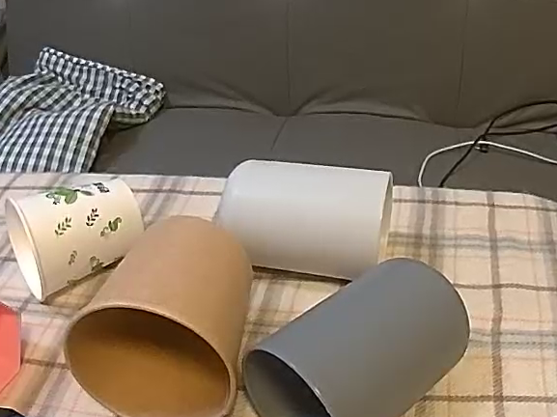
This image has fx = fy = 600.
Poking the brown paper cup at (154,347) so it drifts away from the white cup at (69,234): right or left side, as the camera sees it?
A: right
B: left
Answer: B: left
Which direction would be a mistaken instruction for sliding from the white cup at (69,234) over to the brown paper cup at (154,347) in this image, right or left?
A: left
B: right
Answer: A: left
